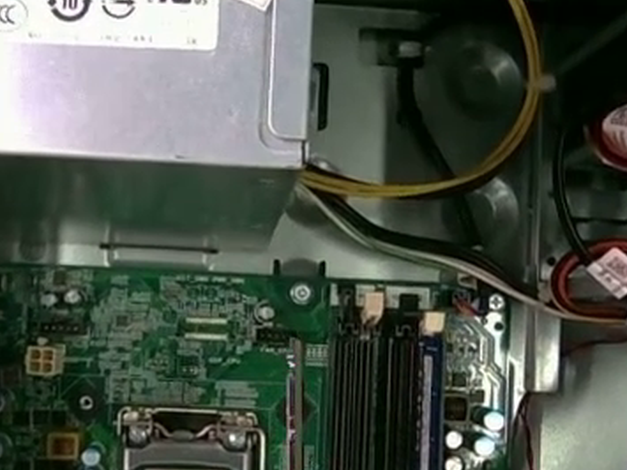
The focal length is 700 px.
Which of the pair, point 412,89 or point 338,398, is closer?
point 338,398

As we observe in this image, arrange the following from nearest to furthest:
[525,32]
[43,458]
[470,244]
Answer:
[525,32] → [43,458] → [470,244]

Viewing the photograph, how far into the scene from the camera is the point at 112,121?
11.6 centimetres

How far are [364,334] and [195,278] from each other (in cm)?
6.5

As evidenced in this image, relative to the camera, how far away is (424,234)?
273mm

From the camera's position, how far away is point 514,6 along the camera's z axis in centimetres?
21.8

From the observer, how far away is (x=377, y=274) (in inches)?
10.61

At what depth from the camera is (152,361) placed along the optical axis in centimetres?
24.9

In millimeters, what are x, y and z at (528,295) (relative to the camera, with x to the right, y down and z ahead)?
(77, 22, 256)

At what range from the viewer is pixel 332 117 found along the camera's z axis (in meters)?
0.279

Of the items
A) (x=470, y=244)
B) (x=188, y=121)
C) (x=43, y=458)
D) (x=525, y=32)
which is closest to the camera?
(x=188, y=121)

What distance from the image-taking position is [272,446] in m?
0.250

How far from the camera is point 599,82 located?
0.251m

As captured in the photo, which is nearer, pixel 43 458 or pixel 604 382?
pixel 43 458

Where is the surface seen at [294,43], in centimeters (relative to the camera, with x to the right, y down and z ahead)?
(-0.3, -3.2, 12.1)

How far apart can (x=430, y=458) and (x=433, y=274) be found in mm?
70

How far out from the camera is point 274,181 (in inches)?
5.08

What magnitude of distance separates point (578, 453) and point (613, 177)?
0.108 meters

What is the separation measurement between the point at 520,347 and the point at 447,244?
0.166 feet

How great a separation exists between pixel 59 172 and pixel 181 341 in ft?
0.437

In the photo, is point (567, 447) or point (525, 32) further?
point (567, 447)

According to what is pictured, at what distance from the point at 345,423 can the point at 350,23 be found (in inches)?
6.09

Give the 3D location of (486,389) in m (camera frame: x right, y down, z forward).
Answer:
(0.064, 0.058, 0.261)
